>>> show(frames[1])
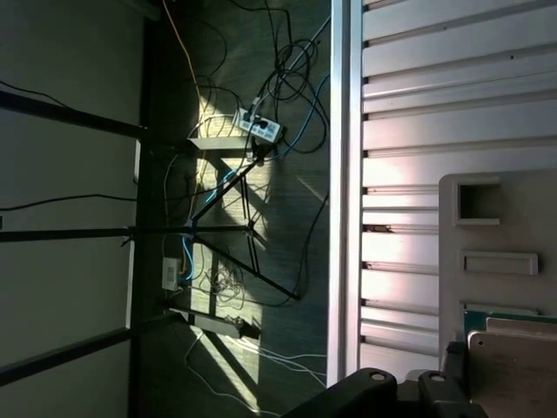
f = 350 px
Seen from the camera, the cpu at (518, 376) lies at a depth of 13.1 cm.
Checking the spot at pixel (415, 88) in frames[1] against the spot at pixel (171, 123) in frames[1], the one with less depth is the spot at pixel (415, 88) in frames[1].
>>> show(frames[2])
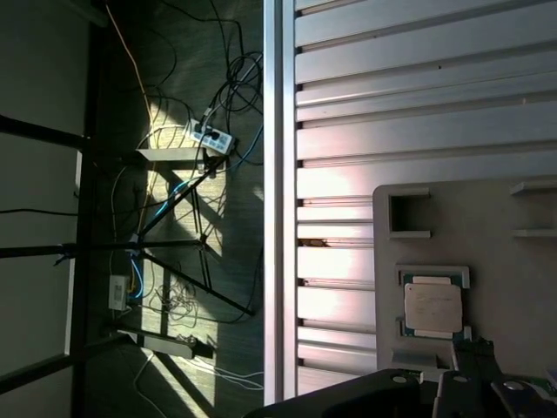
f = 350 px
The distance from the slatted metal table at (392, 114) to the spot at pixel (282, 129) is 10.3 cm.
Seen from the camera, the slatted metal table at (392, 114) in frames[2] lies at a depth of 31.4 cm.
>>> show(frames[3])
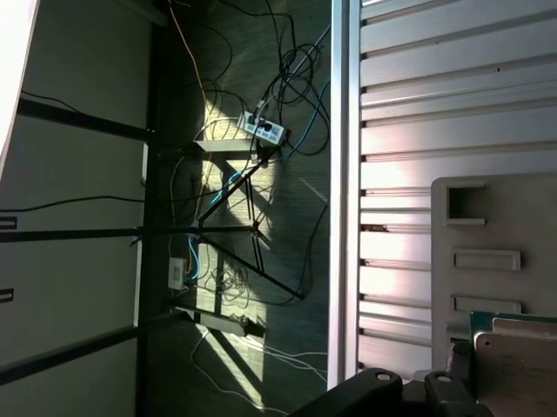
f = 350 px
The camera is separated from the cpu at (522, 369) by 12.9 cm.
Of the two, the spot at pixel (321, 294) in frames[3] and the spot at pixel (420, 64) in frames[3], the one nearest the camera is the spot at pixel (420, 64) in frames[3].
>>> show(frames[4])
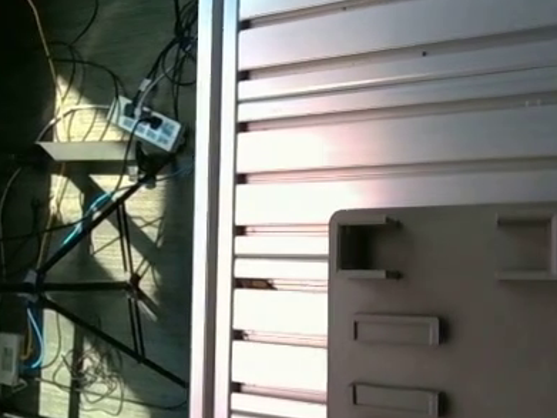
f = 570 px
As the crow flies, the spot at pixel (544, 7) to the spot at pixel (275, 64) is 16.8 cm.
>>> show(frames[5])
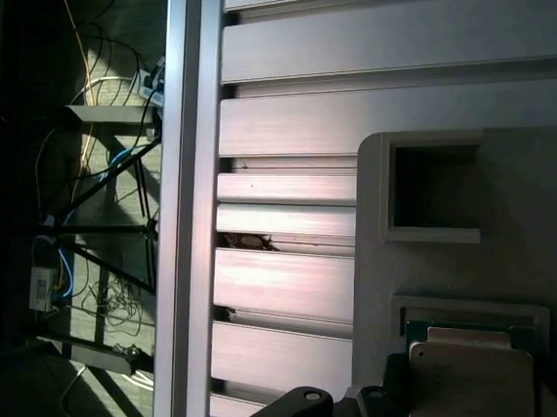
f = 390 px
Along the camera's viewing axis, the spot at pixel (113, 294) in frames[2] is 135.6 cm out.
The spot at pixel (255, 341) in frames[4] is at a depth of 37.2 cm.
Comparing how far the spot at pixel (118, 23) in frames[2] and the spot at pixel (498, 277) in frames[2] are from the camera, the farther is the spot at pixel (118, 23) in frames[2].
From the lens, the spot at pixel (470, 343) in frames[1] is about 13.9 cm away.
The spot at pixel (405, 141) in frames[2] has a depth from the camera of 31.0 cm.
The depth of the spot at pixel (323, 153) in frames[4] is 37.9 cm.
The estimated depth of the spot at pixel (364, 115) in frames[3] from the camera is 37.8 cm.
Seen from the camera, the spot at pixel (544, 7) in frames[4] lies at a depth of 37.2 cm.
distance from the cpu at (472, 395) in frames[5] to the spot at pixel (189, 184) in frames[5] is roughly 17.5 cm
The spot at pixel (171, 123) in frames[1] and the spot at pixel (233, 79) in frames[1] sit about 35.2 cm from each other.
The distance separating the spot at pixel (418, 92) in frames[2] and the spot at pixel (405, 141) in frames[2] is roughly 4.6 cm.
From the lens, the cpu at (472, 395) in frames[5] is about 11.5 cm away.
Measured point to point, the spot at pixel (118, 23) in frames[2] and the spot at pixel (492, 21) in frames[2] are 152.9 cm apart.
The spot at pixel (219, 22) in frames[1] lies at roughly 144.1 cm from the camera.
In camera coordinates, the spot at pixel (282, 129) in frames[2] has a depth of 33.5 cm.
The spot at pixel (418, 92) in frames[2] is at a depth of 31.0 cm.
